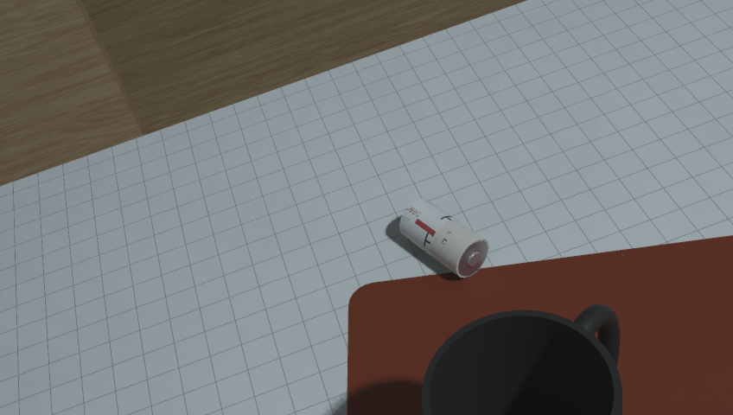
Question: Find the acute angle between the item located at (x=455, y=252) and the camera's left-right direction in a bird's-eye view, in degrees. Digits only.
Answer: 50

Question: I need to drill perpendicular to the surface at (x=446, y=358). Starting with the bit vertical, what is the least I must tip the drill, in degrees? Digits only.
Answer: 89

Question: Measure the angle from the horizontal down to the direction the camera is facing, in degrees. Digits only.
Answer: 45

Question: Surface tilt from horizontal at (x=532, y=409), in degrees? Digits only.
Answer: 90

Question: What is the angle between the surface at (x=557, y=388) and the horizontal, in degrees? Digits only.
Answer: 90

